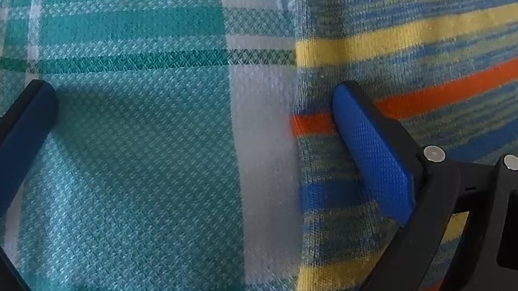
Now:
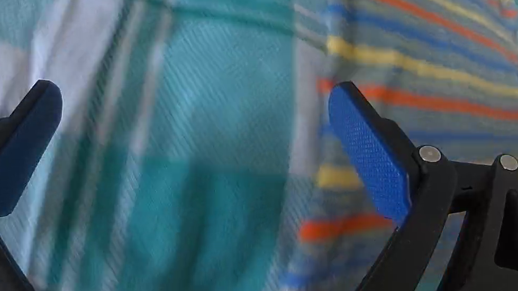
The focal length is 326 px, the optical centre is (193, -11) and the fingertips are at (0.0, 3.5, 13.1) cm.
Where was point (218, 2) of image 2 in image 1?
[94, 42]
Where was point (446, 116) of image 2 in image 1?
out of view
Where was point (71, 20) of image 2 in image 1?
out of view
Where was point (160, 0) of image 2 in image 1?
[20, 59]
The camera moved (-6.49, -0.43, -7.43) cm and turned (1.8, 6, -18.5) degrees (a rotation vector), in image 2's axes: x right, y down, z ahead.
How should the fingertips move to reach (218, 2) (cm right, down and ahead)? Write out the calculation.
In image 1: (94, 42)
Lens distortion: small
Corrected for the turn = (94, 42) rotated by (-1.8, -6, 18.5) degrees = (41, 13)
Shift in x = 41 - 218 = -177 px
Pixels from centre = 41 - 193 = -152 px
Depth = (focal length * move right - pixels from centre * move ahead) / shift = (326 * (-6.49) - (-152) * (-7.43)) / (-177) = (-2115.74 - 1129.36) / (-177) = -3245.1 / (-177) = 18.3 cm
Right of the camera = (x - centre x) * depth / focal length = (218 - 193) * 18.3 / 326 = 1.4 cm
Down from the camera = (y - centre y) * depth / focal length = (2 - (-11)) * 18.3 / 326 = 0.7 cm
Offset = (right, down, depth) - fingertips = (1.4, 0.7, 18.3) - (0.0, 3.5, 13.1) = (1.4, -2.8, 5.2) cm
Would the fingertips close on that exact spot? no
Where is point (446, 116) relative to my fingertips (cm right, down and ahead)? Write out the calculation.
In image 1: out of view, so can't triangulate
Estimated depth: about 16.6 cm
Right of the camera: about 18.1 cm
Down from the camera: about 9.1 cm
Offset = (right, down, depth) - fingertips = (18.1, 9.1, 16.6) - (0.0, 3.5, 13.1) = (18.1, 5.6, 3.5) cm
Would the fingertips close on that exact spot? no
